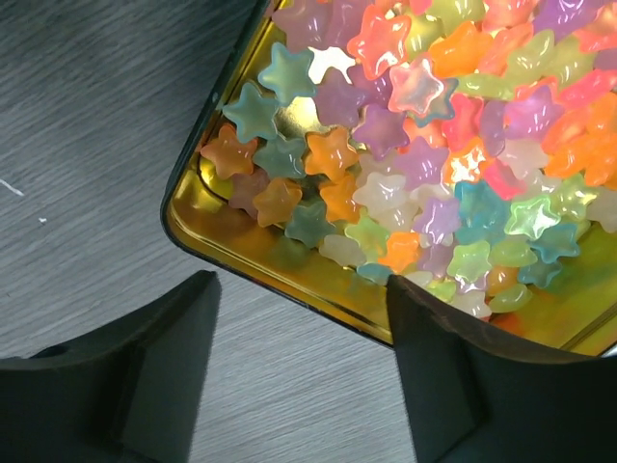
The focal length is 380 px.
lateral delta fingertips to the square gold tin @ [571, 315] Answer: Should be 118 millimeters to the right.
